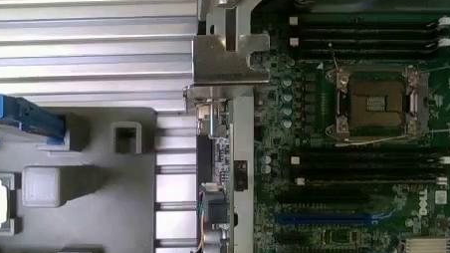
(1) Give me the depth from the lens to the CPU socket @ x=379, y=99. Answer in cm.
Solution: 39.1 centimeters.
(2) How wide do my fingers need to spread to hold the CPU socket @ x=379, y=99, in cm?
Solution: Somewhere near 8.4 centimeters.
